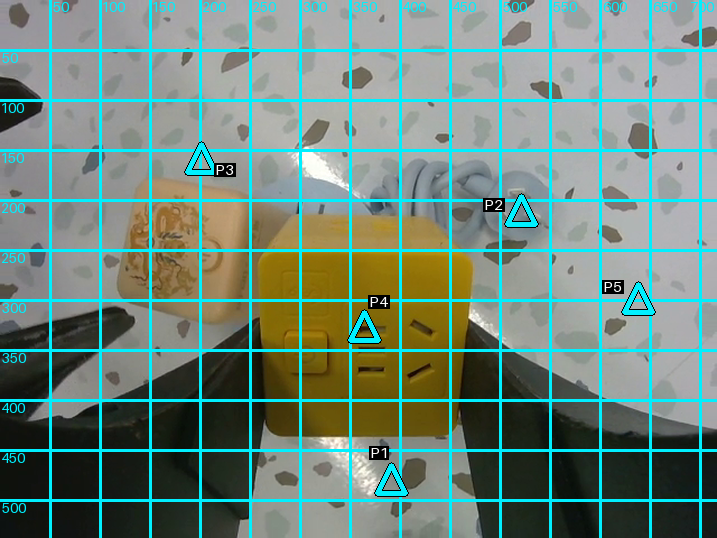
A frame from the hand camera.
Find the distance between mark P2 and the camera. About 0.241 m
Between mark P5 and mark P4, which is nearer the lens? Mark P4
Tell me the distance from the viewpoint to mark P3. About 0.282 m
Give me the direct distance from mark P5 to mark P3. About 0.277 m
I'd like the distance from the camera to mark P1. About 0.253 m
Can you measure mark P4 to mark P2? About 0.152 m
